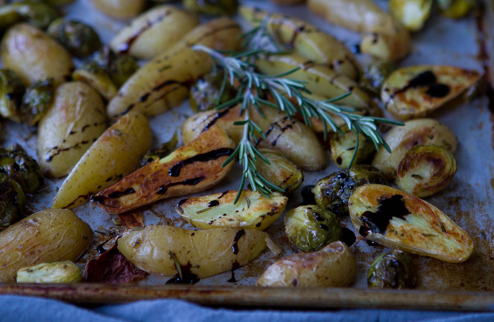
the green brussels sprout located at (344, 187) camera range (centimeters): 32.2
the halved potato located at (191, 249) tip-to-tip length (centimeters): 7.2
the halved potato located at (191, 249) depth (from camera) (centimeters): 29.9
